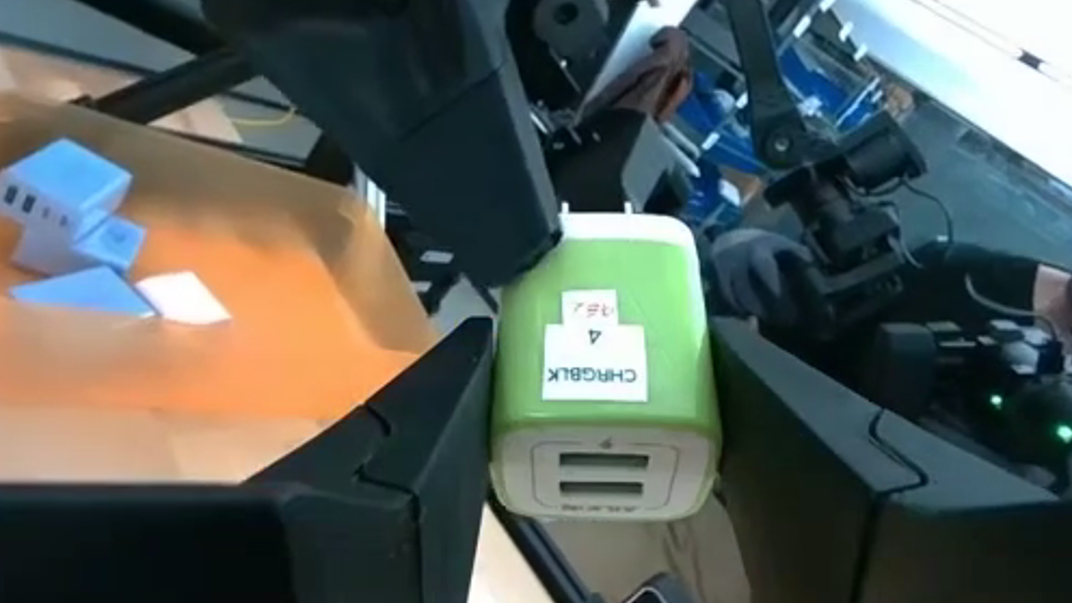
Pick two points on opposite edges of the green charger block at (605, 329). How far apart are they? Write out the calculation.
True size ≈ 4.6 cm
Endpoints: (605, 215), (605, 517)
Size in the image = 517 − 215 = 302 px
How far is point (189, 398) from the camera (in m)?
0.38
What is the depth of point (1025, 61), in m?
4.10
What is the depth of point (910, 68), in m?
4.45
